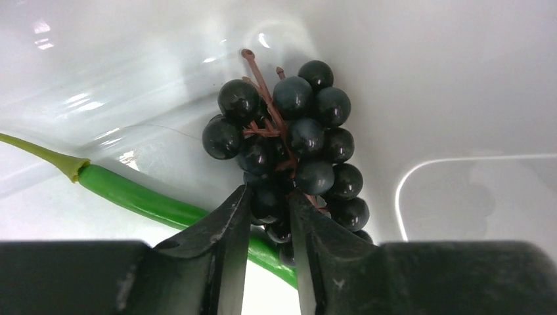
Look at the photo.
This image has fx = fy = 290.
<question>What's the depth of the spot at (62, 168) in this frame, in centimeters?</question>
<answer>Maybe 13.0 cm.</answer>
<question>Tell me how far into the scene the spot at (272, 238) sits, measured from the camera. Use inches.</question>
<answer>That's 5.7 in.</answer>
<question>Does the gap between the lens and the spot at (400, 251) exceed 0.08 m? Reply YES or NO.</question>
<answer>NO</answer>
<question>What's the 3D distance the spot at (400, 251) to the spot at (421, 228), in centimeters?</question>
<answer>Somewhere around 12.5 cm.</answer>
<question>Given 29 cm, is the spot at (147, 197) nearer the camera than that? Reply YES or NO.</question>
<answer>YES</answer>
